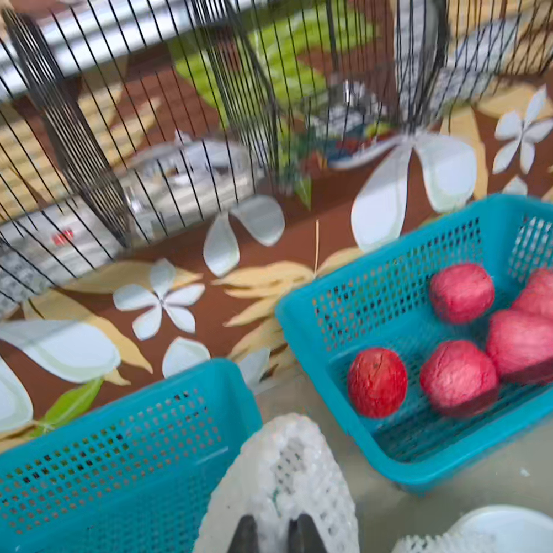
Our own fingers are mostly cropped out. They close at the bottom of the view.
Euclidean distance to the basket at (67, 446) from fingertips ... 14.9 in.
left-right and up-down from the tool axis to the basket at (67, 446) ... 8.7 in to the left, 7.8 in down.
